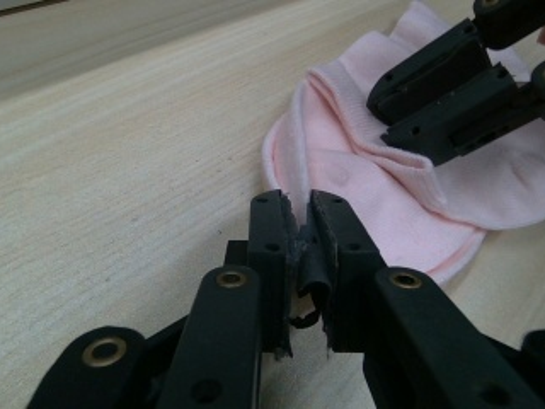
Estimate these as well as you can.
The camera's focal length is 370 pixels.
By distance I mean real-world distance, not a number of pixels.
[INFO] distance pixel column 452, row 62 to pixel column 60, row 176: 12.8 cm.
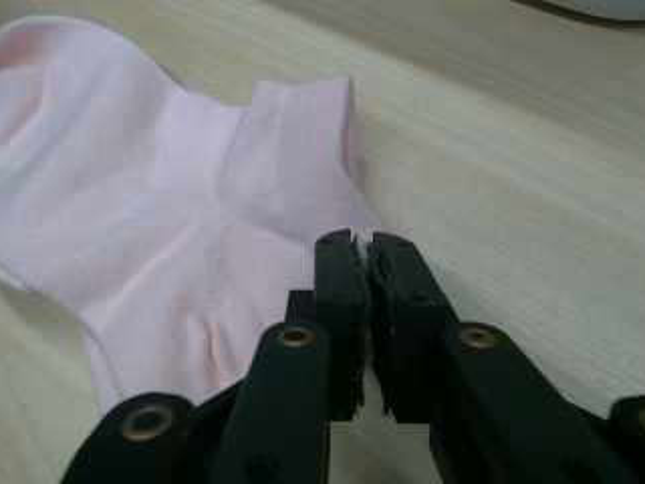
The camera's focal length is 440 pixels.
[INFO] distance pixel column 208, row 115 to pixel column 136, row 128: 2.3 cm.
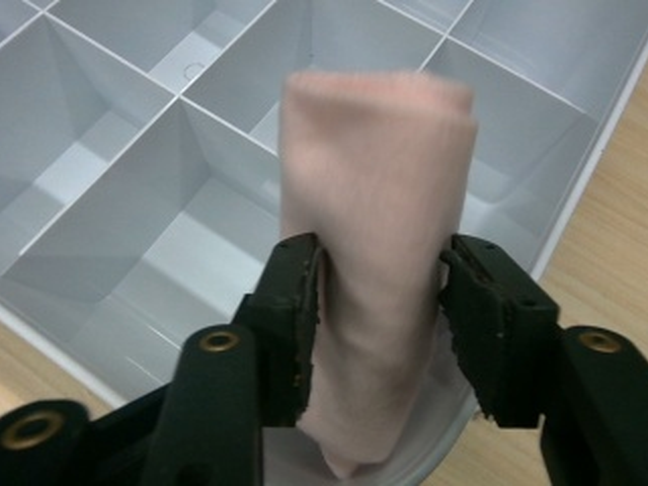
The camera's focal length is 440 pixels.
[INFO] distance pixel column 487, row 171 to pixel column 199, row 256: 13.6 cm.
